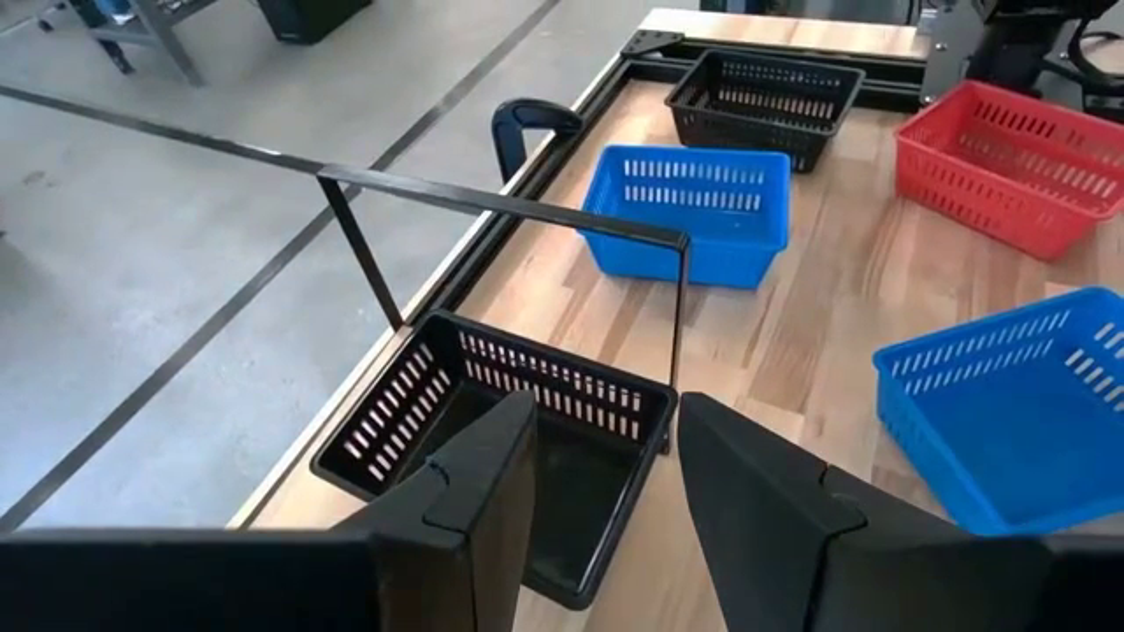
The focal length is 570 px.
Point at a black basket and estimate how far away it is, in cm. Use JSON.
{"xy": [798, 102], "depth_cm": 59.0}
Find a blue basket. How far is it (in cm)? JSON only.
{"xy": [1001, 388], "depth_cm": 36.4}
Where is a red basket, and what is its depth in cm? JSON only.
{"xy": [1008, 160], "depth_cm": 49.2}
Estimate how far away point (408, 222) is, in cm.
191.0
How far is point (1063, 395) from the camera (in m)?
0.36
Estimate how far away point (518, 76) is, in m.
2.46
